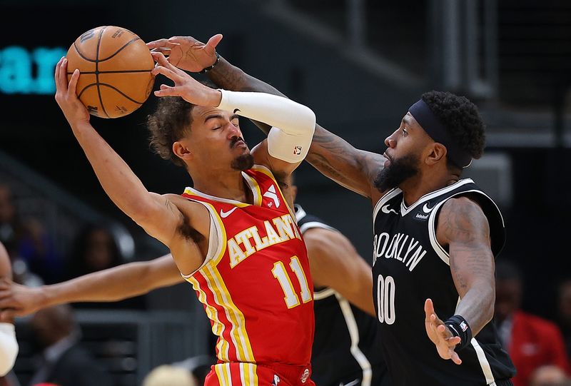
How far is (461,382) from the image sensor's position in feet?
30.3

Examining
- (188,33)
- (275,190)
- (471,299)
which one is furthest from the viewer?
(188,33)

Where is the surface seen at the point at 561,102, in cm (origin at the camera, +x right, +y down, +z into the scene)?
(303, -100, 2206)

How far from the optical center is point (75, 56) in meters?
9.13

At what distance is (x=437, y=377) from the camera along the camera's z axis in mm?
9303

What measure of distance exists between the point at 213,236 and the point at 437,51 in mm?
11848

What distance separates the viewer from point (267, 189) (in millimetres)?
10053

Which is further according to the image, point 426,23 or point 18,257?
point 426,23

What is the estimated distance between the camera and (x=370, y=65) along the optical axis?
82.8 ft

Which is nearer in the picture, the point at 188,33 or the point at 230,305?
the point at 230,305

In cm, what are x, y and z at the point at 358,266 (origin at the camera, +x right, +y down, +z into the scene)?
(41, 41, 1132)

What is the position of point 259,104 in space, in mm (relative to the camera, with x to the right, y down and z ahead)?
(-123, -417, 9464)

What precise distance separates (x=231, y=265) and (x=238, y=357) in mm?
438

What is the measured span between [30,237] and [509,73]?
299 inches

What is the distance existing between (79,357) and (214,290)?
7.75m

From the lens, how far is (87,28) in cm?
2586

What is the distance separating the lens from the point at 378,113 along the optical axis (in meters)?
24.6

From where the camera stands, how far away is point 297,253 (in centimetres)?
984

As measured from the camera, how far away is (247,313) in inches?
375

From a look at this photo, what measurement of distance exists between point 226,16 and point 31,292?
49.6 ft

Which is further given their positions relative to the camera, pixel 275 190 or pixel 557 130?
pixel 557 130

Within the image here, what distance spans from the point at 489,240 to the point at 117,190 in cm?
169

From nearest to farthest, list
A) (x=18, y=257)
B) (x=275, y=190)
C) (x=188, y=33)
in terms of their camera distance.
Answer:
1. (x=275, y=190)
2. (x=18, y=257)
3. (x=188, y=33)
